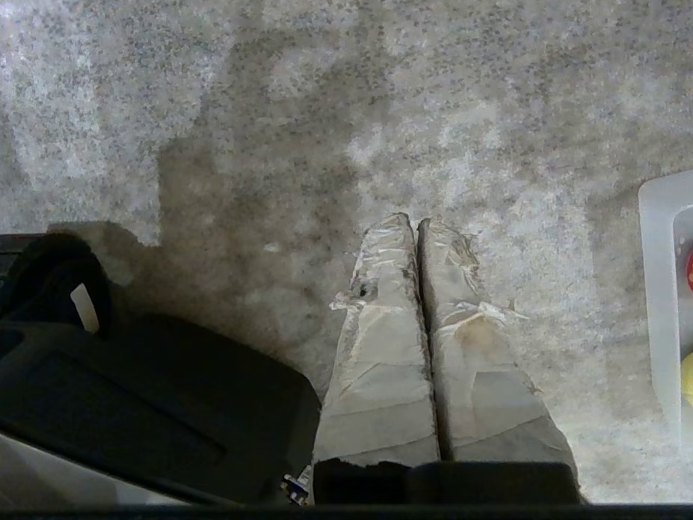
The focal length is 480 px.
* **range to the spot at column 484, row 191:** 41.4 centimeters
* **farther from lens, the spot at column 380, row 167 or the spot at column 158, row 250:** the spot at column 158, row 250
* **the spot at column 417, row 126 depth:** 39.5 centimeters
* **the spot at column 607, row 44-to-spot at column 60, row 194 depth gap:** 10.9 centimeters
